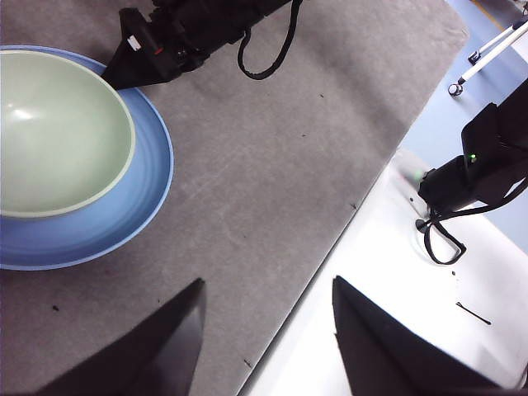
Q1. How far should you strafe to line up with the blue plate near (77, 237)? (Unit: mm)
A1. left 153 mm

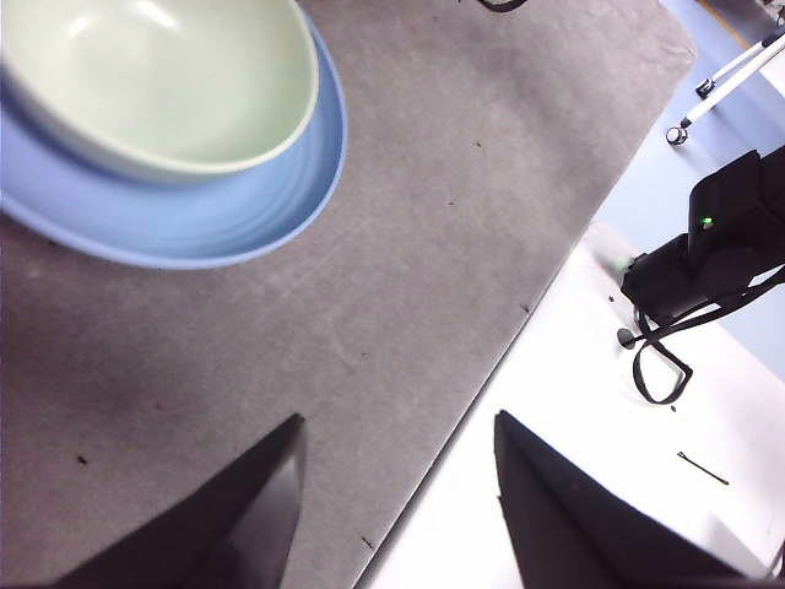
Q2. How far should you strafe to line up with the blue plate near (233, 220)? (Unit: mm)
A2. left 103 mm

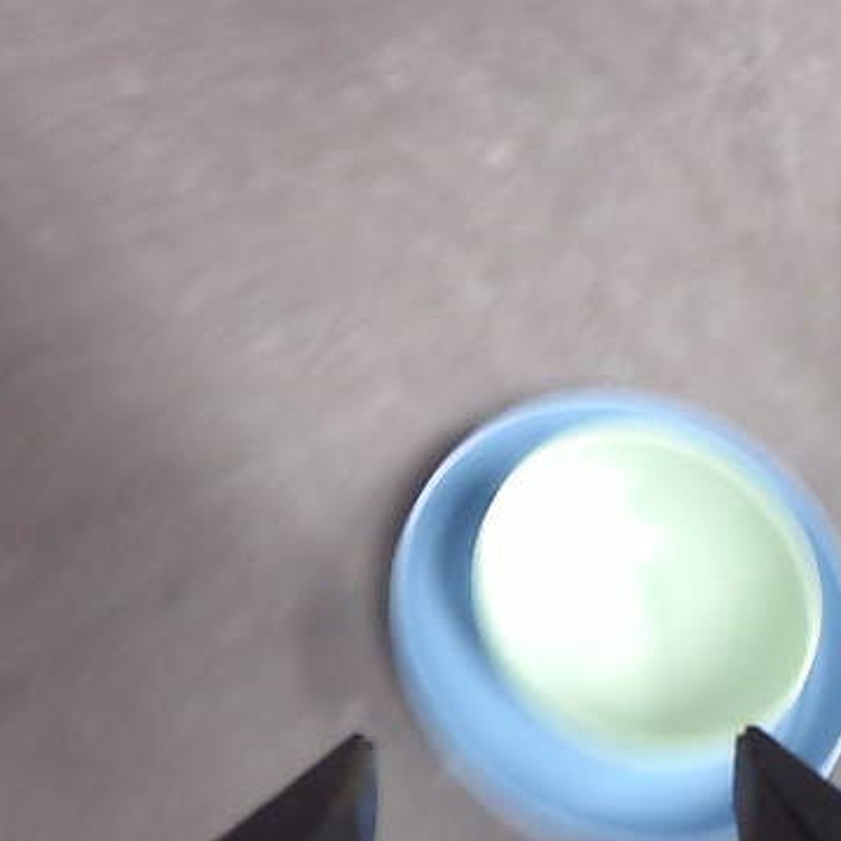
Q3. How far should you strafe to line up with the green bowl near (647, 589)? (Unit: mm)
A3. right 38 mm

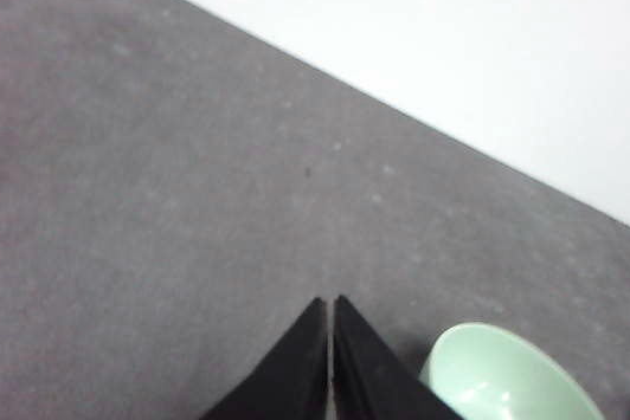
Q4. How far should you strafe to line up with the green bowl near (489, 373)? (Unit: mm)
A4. right 105 mm

